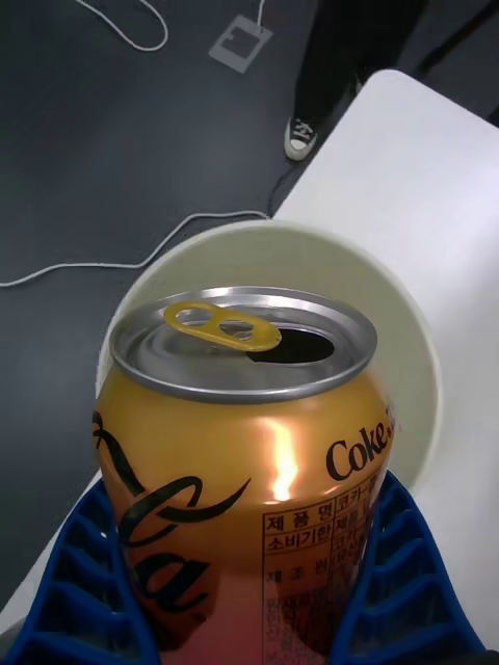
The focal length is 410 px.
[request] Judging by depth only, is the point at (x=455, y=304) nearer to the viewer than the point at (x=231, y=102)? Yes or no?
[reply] yes
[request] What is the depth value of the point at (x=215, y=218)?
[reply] 4.6 feet
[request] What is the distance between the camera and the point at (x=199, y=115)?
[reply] 4.9 feet
